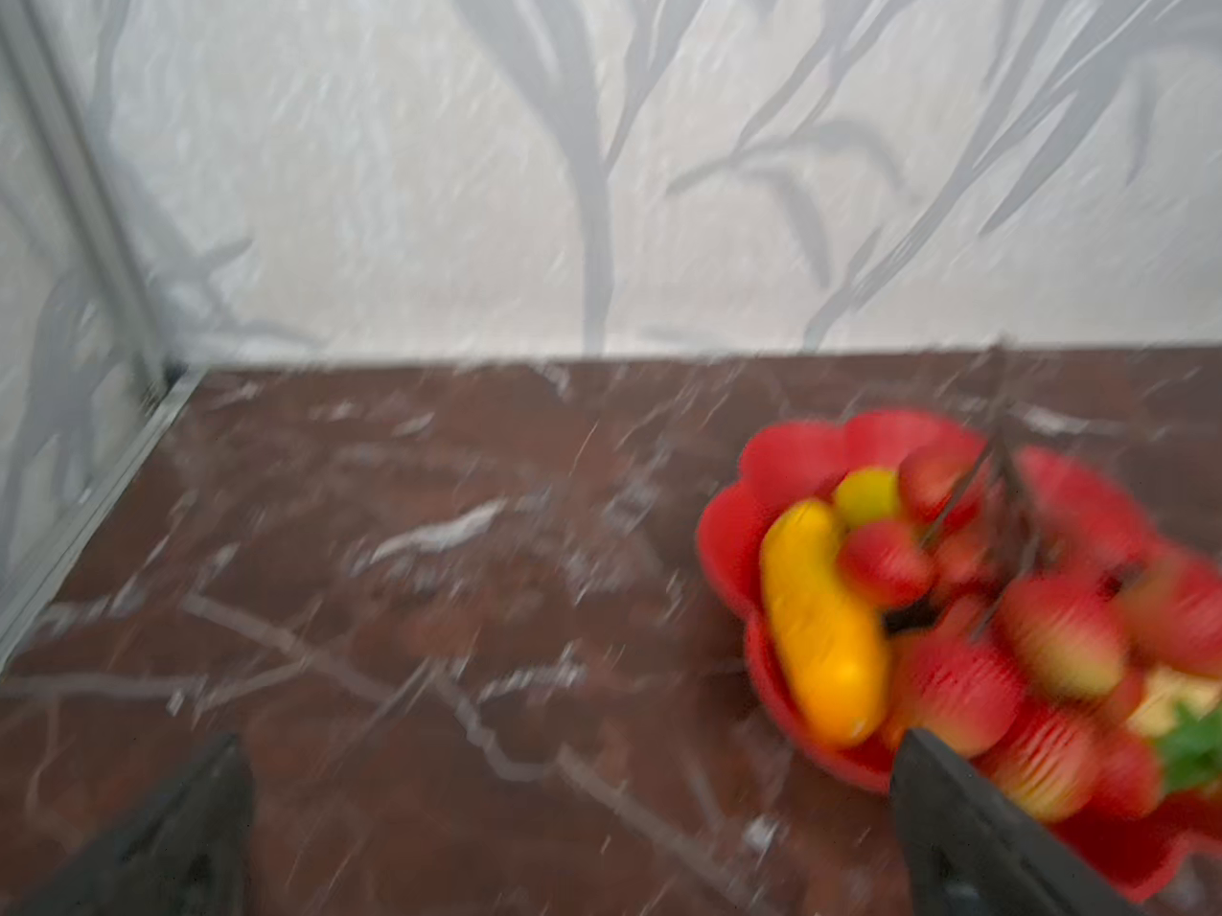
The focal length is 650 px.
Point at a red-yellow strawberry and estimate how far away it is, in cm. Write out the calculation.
Position in the image: (1063, 628)
Endpoints: (1021, 663), (1110, 605)
Size in the image = √((1110 − 1021)² + (663 − 605)²) = 106 px
Physical size ≈ 3.9 cm
Distance = focal length × physical size ÷ size in the image = 650 × 3.9 ÷ 106 = 23.9 cm
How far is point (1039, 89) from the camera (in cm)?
50.2
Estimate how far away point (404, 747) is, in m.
0.303
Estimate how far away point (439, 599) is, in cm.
36.9
